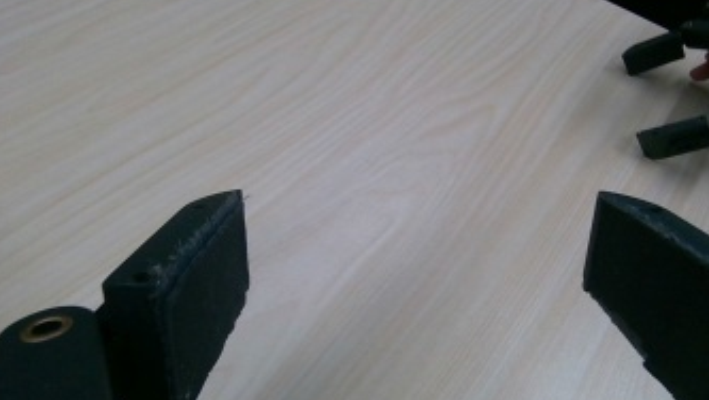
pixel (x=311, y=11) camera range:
375 mm
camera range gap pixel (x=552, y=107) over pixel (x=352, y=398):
122 mm
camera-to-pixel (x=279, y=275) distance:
242 mm
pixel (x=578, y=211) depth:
281 mm
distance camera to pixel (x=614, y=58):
375 mm
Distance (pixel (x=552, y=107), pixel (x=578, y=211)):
92 mm
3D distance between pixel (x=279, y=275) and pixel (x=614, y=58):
330 mm
